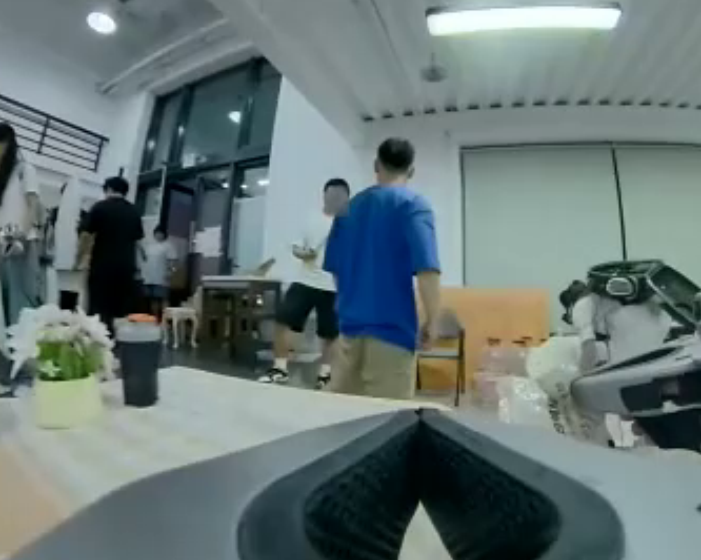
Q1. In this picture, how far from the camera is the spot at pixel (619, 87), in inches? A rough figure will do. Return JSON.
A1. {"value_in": 79}

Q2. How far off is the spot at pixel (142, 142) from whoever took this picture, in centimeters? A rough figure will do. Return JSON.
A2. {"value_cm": 540}

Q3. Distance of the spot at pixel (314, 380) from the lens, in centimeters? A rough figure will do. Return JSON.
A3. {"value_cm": 252}

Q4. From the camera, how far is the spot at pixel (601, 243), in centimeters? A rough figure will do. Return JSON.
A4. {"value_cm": 261}

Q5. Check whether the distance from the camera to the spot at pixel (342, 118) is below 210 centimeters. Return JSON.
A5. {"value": false}

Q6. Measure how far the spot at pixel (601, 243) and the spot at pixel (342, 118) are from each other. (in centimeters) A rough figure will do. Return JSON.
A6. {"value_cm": 296}

